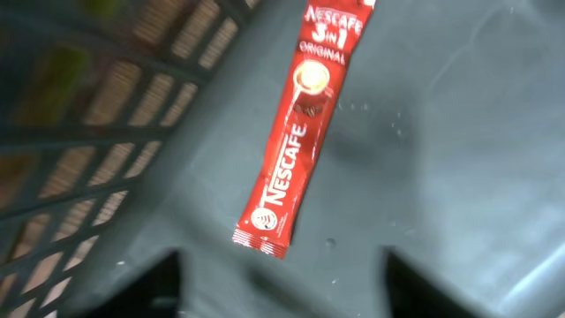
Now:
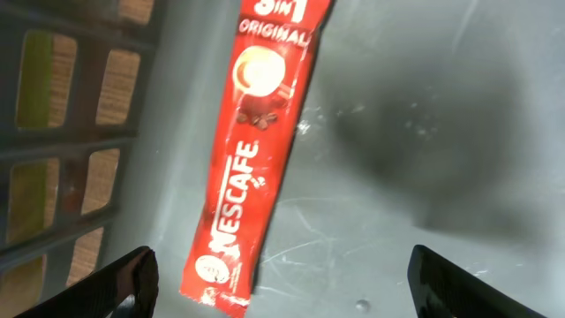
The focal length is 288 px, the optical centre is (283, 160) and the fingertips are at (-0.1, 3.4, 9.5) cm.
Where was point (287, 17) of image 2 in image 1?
[334, 43]
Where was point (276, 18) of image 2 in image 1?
[327, 43]
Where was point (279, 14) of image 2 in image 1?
[329, 41]
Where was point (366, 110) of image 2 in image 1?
[370, 110]
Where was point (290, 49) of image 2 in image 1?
[334, 64]
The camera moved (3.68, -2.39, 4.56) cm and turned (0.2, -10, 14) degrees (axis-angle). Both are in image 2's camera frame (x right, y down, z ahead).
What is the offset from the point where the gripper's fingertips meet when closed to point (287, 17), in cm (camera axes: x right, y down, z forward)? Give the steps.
Same point in image 1: (334, 43)
Lens distortion: small
Without the rotation = (334, 43) rotated by (-0.2, 10, -14) degrees = (356, 24)
Parallax in x = 356 − 287 = 69 px
Pixels from centre = 356 − 283 = 73 px
Depth = (focal length × move right − pixels from centre × move ahead) ÷ parallax = (288 × 3.68 − 73 × 4.56) ÷ 69 = (1059.84 − 332.88) ÷ 69 = 726.96 ÷ 69 = 10.5 cm
Right of the camera = (x − centre x) × depth ÷ focal length = (287 − 283) × 10.5 ÷ 288 = 0.1 cm
Down from the camera = (y − centre y) × depth ÷ focal length = (17 − 160) × 10.5 ÷ 288 = -5.2 cm
From the fingertips = (right, down, depth) − fingertips = (0.1, -5.2, 10.5) − (-0.1, 3.4, 9.5) = (0.2, -8.6, 1.0) cm
Is that point where the fingertips would close? no
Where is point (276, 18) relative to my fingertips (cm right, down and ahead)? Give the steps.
Same point in image 1: (327, 43)
Lens distortion: small
Without the rotation = (327, 43) rotated by (-0.2, 10, -14) degrees = (349, 27)
Parallax in x = 349 − 276 = 73 px
Pixels from centre = 349 − 283 = 66 px
Depth = (focal length × move right − pixels from centre × move ahead) ÷ parallax = (288 × 3.68 − 66 × 4.56) ÷ 73 = (1059.84 − 300.96) ÷ 73 = 758.88 ÷ 73 = 10.4 cm
Right of the camera = (x − centre x) × depth ÷ focal length = (276 − 283) × 10.4 ÷ 288 = -0.3 cm
Down from the camera = (y − centre y) × depth ÷ focal length = (18 − 160) × 10.4 ÷ 288 = -5.1 cm
From the fingertips = (right, down, depth) − fingertips = (-0.3, -5.1, 10.4) − (-0.1, 3.4, 9.5) = (-0.2, -8.5, 0.9) cm
Is that point where the fingertips would close? no
